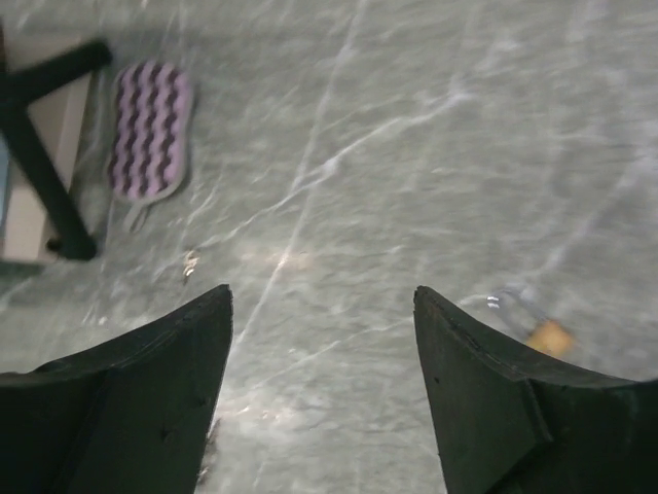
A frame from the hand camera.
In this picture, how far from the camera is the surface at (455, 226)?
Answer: about 37.3 centimeters
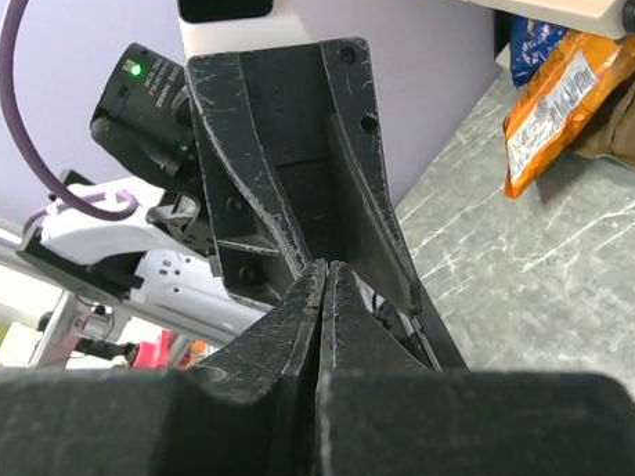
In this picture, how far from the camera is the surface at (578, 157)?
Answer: about 58.8 centimeters
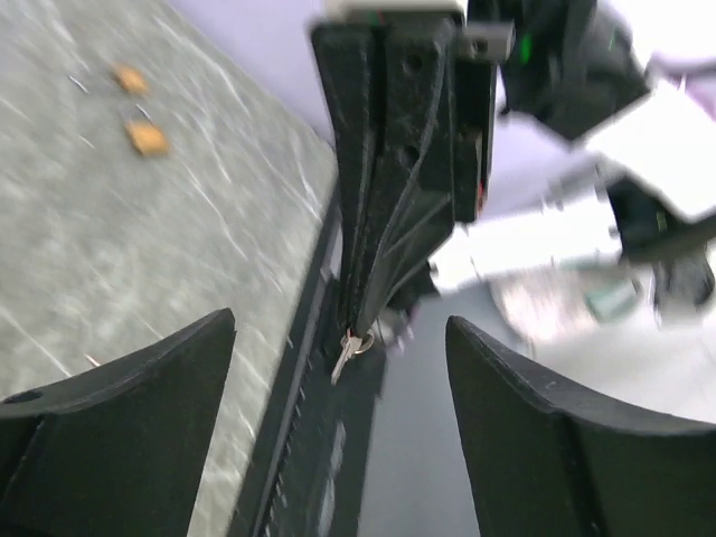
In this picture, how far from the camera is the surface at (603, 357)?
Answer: about 142.1 centimeters
